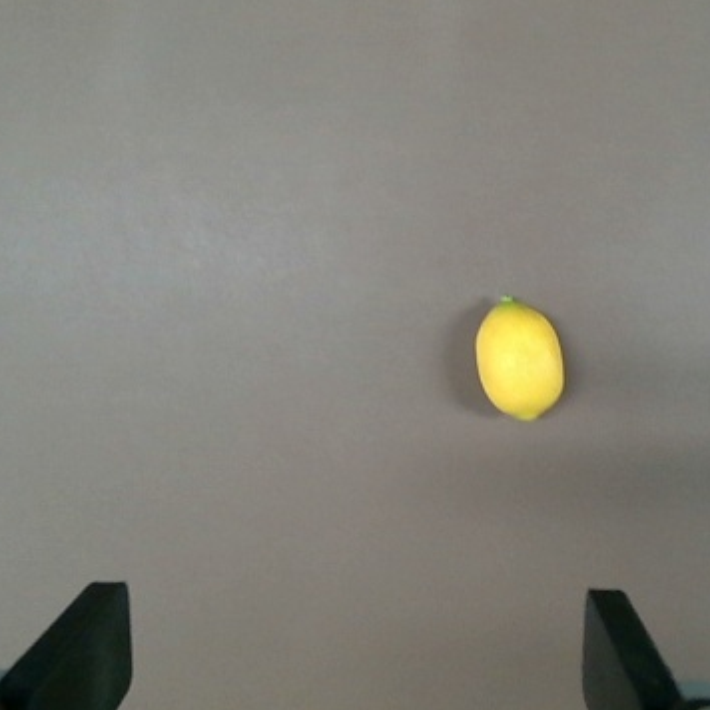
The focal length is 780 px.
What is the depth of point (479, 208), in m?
0.611
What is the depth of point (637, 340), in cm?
61.5
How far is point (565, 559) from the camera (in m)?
0.621
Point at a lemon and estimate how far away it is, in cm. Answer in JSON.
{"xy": [517, 346], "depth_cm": 55.7}
